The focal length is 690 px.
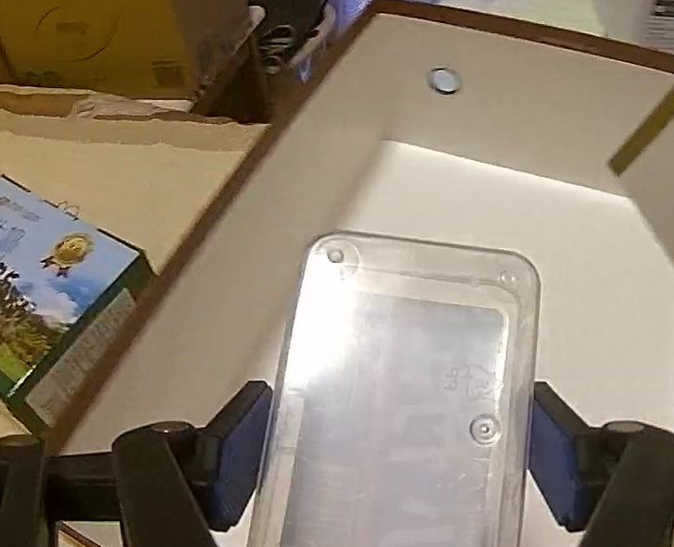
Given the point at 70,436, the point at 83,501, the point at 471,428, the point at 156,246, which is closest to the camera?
the point at 83,501

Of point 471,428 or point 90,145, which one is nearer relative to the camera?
point 471,428

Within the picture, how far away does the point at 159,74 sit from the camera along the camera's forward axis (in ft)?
3.533

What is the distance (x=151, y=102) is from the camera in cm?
111.2

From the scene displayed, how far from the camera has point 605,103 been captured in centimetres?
38.3

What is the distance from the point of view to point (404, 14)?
398mm

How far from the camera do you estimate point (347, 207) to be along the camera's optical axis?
446 millimetres

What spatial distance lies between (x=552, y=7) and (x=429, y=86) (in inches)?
9.79

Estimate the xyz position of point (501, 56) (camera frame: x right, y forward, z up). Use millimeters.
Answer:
(98, 394, 130)

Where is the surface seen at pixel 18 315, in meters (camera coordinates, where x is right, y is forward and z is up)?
(-0.311, 0.625, -0.044)

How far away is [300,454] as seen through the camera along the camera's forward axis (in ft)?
0.442

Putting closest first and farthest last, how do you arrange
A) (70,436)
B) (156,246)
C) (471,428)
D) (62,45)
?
(471,428) < (70,436) < (156,246) < (62,45)

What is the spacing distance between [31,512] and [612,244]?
15.57 inches

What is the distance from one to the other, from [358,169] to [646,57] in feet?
0.654

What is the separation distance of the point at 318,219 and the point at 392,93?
0.340 ft

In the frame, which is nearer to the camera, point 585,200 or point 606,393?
point 606,393

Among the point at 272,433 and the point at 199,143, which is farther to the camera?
the point at 199,143

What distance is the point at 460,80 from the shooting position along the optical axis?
42.1 cm

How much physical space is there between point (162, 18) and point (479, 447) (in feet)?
3.306

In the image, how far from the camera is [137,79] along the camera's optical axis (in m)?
1.092

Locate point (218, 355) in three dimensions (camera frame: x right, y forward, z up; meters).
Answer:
(-0.059, 0.339, -0.041)

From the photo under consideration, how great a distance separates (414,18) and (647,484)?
0.362m

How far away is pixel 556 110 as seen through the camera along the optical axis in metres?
0.405
